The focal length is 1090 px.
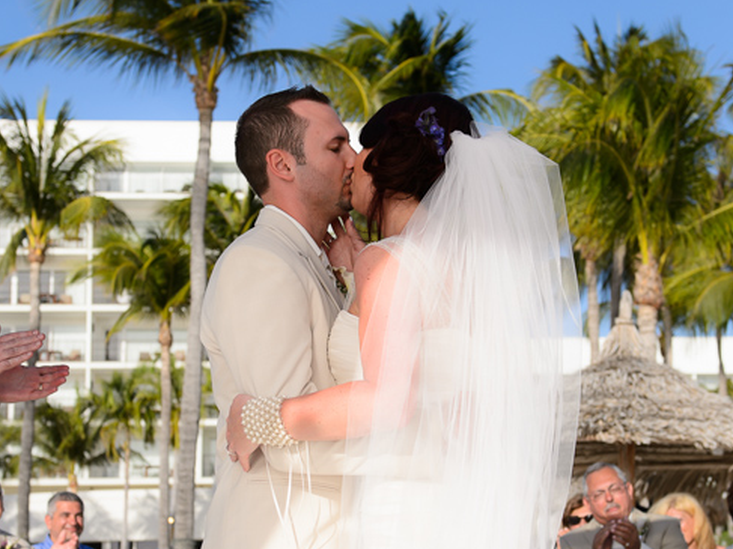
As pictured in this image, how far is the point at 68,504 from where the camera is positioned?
6999 mm

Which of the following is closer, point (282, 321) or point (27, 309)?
point (282, 321)

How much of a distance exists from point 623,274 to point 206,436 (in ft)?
116

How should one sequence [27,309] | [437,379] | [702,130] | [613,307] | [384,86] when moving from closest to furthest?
1. [437,379]
2. [702,130]
3. [384,86]
4. [613,307]
5. [27,309]

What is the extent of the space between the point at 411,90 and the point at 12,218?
13.0 metres

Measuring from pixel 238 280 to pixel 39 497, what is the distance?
2058 inches

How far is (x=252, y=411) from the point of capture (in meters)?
2.69

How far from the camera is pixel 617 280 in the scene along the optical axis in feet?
81.9

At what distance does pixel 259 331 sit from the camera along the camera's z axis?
9.06 ft

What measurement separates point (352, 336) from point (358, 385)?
258 millimetres

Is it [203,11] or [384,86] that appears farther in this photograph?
[384,86]

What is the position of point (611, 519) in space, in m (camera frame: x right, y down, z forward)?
(1.32, 1.32, 5.75)

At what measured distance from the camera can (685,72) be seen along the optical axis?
19203 millimetres

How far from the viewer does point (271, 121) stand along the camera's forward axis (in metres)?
3.10

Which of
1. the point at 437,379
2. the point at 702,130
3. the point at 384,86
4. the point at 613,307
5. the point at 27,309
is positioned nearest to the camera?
the point at 437,379

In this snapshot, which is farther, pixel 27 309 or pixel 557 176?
pixel 27 309

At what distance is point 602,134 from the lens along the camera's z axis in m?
18.1

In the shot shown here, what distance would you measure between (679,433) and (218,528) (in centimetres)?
1086

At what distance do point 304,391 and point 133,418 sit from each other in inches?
2035

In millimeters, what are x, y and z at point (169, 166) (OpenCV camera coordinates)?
(-10745, -5884, 60010)

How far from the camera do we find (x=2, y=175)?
2892 cm

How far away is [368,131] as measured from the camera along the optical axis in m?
3.06

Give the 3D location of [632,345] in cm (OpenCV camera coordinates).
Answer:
(387, 103, 1566)
